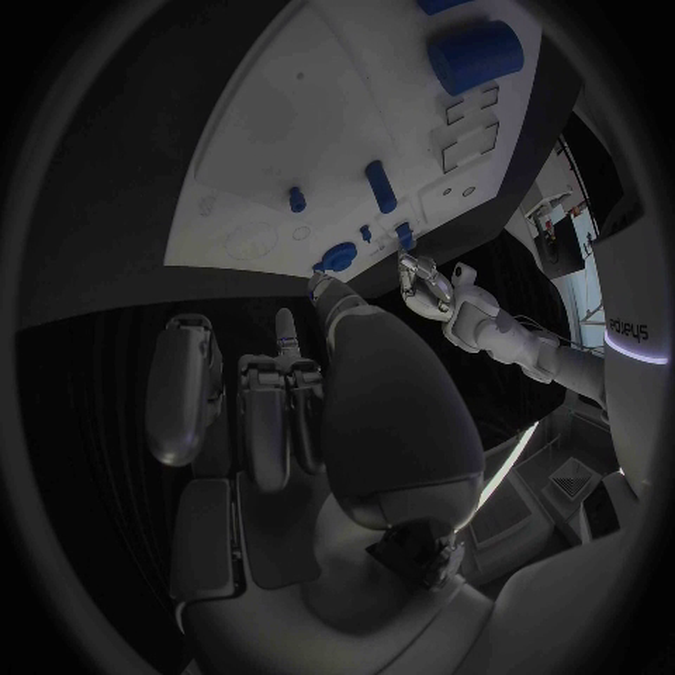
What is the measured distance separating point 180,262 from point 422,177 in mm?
299

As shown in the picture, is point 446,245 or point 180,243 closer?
point 180,243

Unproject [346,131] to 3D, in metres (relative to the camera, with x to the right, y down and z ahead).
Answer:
(0.010, -0.117, 0.103)

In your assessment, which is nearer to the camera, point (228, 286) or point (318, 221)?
point (318, 221)

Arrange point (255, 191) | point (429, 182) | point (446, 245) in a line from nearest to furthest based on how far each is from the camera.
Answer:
point (255, 191) → point (429, 182) → point (446, 245)

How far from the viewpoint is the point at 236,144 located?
0.083 metres

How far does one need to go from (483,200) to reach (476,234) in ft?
0.786

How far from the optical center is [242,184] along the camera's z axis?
0.371 ft

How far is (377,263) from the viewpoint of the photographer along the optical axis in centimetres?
43.9

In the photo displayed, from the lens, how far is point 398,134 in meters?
0.125

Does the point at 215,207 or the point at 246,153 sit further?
the point at 215,207

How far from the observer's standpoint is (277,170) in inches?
4.55

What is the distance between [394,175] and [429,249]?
1.222 feet

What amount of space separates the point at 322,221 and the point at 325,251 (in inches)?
3.79

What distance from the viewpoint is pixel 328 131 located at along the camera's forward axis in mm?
100

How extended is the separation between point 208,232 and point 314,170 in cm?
11.5

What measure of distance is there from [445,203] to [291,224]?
0.240m

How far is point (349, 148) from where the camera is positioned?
0.118 metres

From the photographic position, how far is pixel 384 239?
31.9 cm

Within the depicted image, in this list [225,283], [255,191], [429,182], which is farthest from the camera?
[225,283]

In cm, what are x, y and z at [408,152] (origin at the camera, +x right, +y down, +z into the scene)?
(7.6, -15.0, 14.7)

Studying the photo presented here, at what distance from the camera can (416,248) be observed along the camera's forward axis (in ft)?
1.398

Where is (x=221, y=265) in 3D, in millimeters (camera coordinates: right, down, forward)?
(-144, -74, 211)
